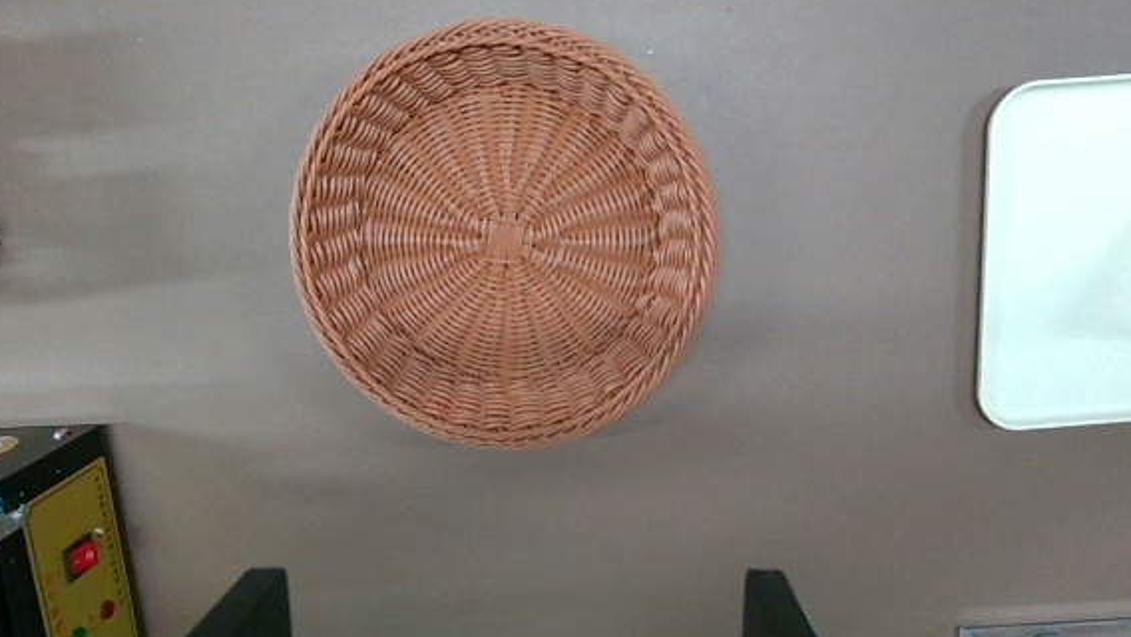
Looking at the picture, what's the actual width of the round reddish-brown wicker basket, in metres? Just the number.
0.287
